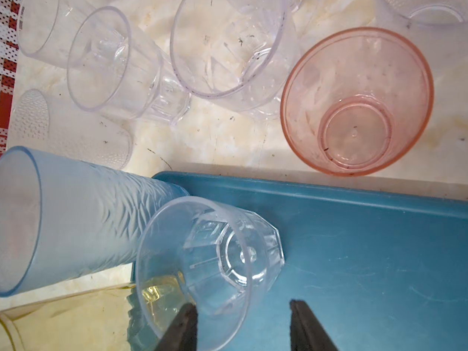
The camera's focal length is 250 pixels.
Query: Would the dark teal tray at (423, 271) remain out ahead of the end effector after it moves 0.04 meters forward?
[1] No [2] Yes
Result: [2]
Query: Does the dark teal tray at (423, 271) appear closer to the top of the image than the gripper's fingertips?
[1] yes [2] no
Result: [1]
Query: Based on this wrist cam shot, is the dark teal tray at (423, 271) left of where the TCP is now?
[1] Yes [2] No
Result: [2]
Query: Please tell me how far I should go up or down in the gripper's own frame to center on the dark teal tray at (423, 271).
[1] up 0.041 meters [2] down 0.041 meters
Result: [2]
